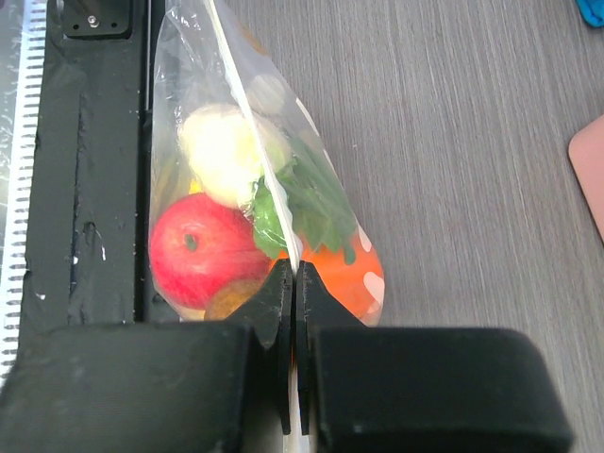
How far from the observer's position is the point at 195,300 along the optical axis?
0.211 m

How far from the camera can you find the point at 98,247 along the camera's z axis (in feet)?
1.149

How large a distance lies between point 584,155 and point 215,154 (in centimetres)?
34.2

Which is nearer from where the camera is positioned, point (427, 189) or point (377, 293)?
point (377, 293)

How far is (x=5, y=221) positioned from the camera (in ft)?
1.161

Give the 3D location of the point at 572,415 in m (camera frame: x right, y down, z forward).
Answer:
(0.235, 0.166, 0.320)

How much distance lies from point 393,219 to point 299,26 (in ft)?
0.745

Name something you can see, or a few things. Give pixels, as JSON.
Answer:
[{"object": "zipper", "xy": [257, 142]}]

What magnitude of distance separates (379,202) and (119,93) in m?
0.287

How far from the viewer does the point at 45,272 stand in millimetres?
343

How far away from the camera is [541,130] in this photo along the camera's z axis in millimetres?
367

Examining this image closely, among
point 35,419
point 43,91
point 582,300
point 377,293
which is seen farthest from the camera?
point 43,91

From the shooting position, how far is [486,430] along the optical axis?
30 millimetres

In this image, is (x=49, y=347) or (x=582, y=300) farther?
(x=582, y=300)

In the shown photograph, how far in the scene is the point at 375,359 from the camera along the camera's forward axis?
0.033m

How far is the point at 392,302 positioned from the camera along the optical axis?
33.9cm

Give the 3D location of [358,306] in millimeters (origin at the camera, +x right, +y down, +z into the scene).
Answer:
(27, 40, 185)
